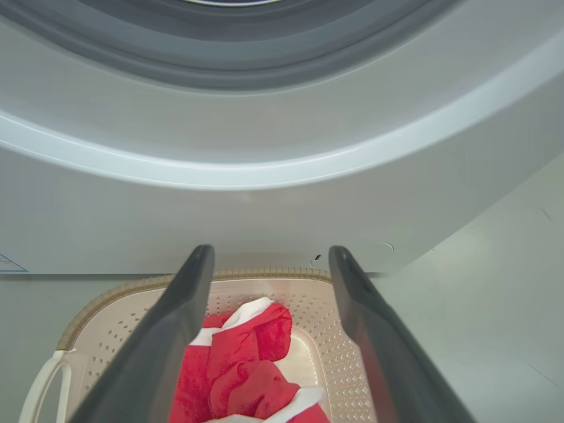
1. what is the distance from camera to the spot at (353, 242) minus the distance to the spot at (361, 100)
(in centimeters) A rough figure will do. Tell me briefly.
Something like 15 cm.
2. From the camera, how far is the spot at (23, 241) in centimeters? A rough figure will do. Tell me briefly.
It's about 26 cm away.
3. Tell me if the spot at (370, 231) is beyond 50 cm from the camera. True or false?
false
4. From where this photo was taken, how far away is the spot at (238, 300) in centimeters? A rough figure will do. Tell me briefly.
The depth is 29 cm.
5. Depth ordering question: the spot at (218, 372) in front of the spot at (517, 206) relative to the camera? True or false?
true
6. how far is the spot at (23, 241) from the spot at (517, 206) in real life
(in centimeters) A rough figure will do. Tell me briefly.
~84 cm
